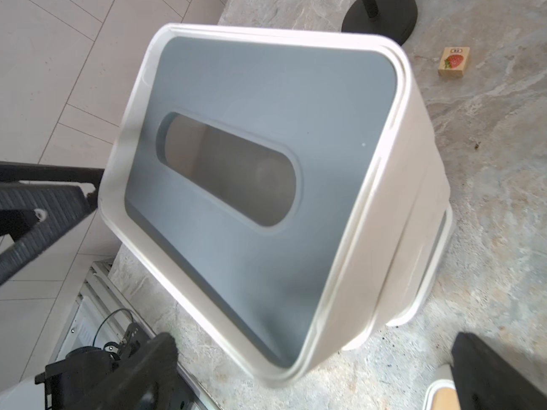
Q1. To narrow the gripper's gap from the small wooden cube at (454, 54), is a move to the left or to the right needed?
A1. right

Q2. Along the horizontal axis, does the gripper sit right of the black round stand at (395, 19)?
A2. No

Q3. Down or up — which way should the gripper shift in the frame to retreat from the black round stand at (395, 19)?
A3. down

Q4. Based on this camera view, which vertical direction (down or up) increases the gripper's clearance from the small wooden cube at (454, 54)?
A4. down

